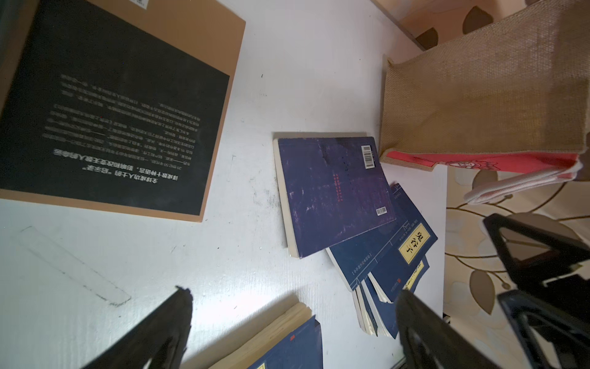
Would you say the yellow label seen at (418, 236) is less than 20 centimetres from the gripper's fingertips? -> No
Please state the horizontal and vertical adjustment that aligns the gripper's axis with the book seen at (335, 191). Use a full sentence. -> The alignment correction needed for the book seen at (335, 191) in the gripper frame is 2.3 inches right and 2.2 inches down.
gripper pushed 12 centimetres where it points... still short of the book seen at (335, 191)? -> Yes
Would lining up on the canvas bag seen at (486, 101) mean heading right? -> Yes
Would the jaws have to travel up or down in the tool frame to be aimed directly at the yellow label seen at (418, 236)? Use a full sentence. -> In gripper coordinates, the vertical direction toward the yellow label seen at (418, 236) is down.
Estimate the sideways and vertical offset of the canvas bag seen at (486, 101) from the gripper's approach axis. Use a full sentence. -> The alignment correction needed for the canvas bag seen at (486, 101) in the end effector's frame is 10.9 inches right and 2.1 inches up.
